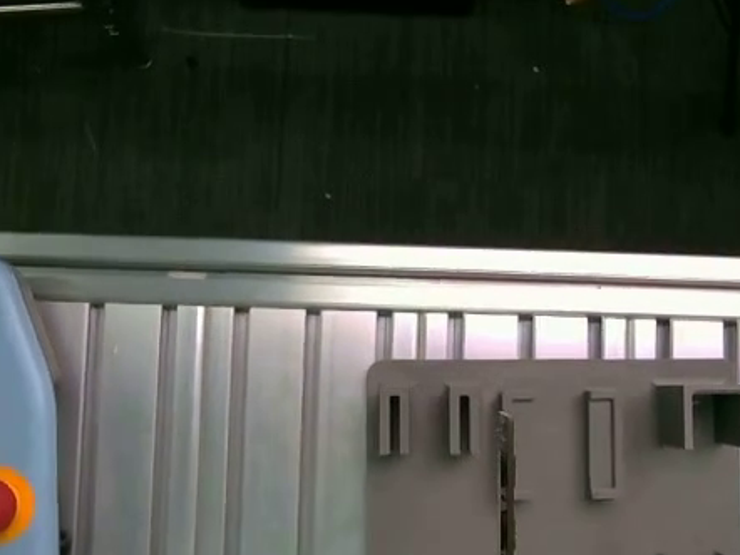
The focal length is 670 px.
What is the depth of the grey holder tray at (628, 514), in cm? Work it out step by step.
Actual size: about 20.5 cm
Edges: (369, 529), (739, 526)
Size in the image = sqrt((739 - 369)^2 + (529 - 526)^2) = 370 px
Depth = focal length * actual size / size in the image = 670 * 20.5 / 370 = 37.1 cm
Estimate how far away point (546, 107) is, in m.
1.205
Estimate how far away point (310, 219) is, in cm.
117.6
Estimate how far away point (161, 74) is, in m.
1.184
